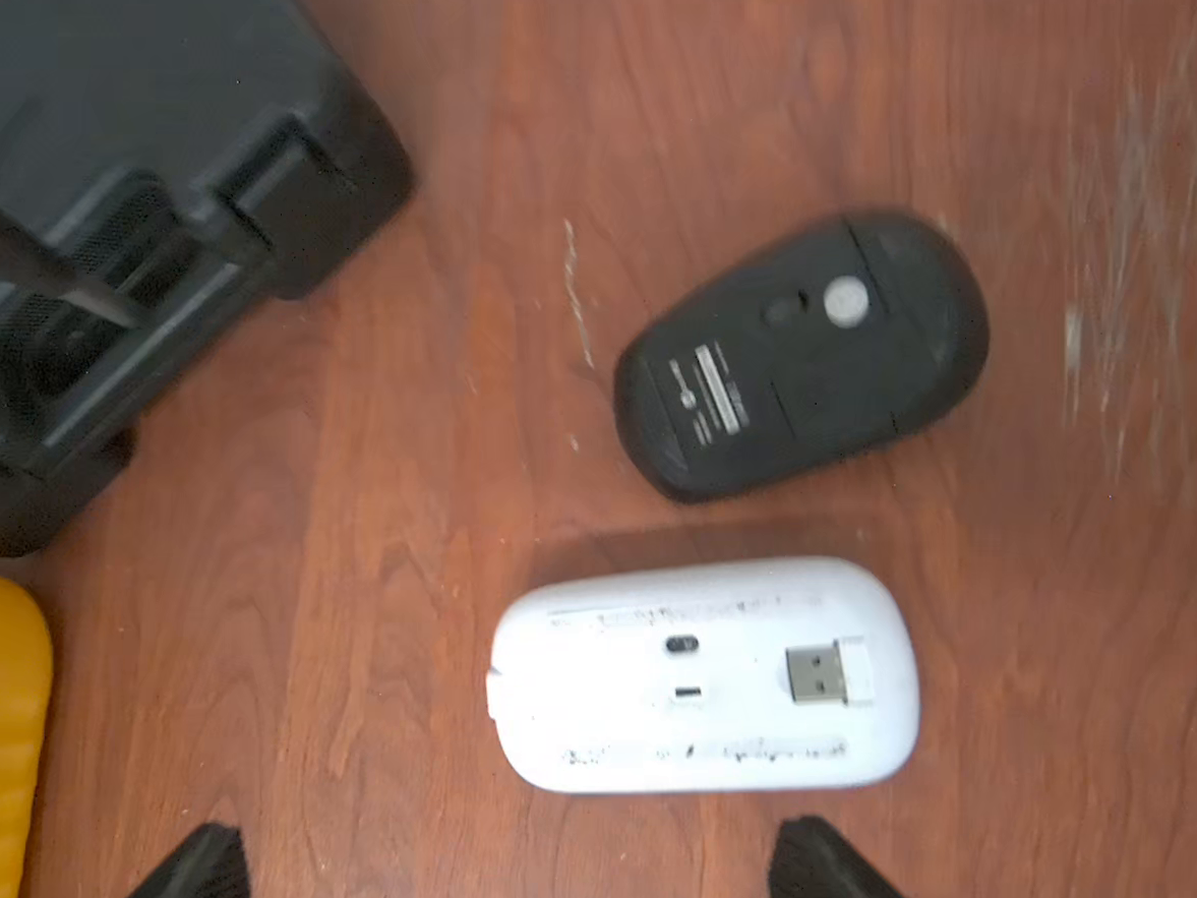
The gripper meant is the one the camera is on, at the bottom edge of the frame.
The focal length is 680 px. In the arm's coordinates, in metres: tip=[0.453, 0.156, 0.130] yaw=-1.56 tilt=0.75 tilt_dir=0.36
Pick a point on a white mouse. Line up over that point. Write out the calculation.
White mouse: at (719, 676)
Where the gripper would land: (627, 758)
Error right in the picture ≈ 0.025 m
Error up in the picture ≈ 0.021 m
Picture right, in the arm's axes = (cos(yaw), sin(yaw)) = (cos(-1.56), sin(-1.56)) = (0.011, -1.000)
Picture up, in the arm's axes = (-sin(yaw), cos(yaw)) = (1.000, 0.011)
Move = error right × picture right + error up × picture up = 0.025 × (0.011, -1.000) + 0.021 × (1.000, 0.011) = (0.021, -0.025) m
Target = tip + move = (0.453, 0.156) + (0.021, -0.025) = (0.474, 0.131) m
Distance to move = √(0.021² + (-0.025)²) = 0.033 m
Lined up before the move (within 0.02 m)? 0.033 ≥ 0.02, so no
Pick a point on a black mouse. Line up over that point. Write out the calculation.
Black mouse: at (827, 346)
Where the gripper would land: (627, 758)
Error right in the picture ≈ 0.059 m
Error up in the picture ≈ 0.103 m
Picture right, in the arm's axes = (cos(yaw), sin(yaw)) = (cos(-1.56), sin(-1.56)) = (0.011, -1.000)
Picture up, in the arm's axes = (-sin(yaw), cos(yaw)) = (1.000, 0.011)
Move = error right × picture right + error up × picture up = 0.059 × (0.011, -1.000) + 0.103 × (1.000, 0.011) = (0.104, -0.058) m
Target = tip + move = (0.453, 0.156) + (0.104, -0.058) = (0.557, 0.098) m
Distance to move = √(0.104² + (-0.058)²) = 0.119 m
Lined up before the move (within 0.02 m)? 0.119 ≥ 0.02, so no
